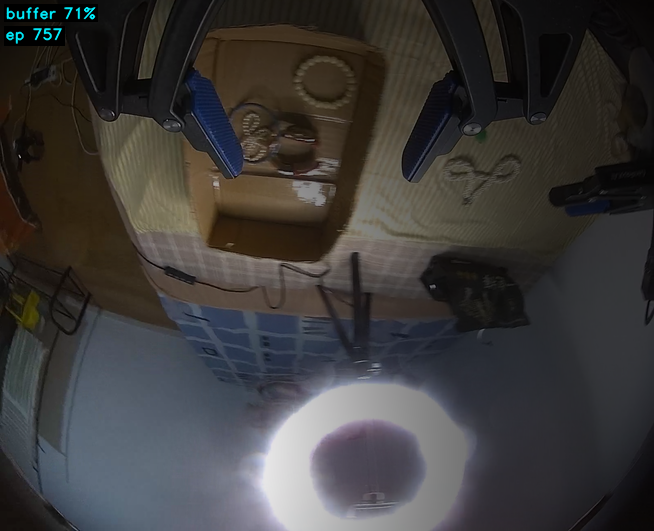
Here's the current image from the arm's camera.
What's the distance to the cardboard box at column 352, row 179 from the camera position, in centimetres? 26.0 cm
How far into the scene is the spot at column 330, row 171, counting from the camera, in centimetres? 29.8 cm
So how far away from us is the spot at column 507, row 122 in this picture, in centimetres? 23.7 cm
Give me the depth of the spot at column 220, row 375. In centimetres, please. 114.0 cm
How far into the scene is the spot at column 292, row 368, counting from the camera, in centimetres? 95.1 cm
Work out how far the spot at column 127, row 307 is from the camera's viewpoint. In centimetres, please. 130.0 cm
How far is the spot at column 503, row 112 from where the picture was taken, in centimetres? 6.2 cm
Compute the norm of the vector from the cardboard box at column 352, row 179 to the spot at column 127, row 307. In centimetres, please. 179.7 cm
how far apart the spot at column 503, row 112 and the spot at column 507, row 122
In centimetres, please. 27.8 cm
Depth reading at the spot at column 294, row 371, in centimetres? 97.6 cm
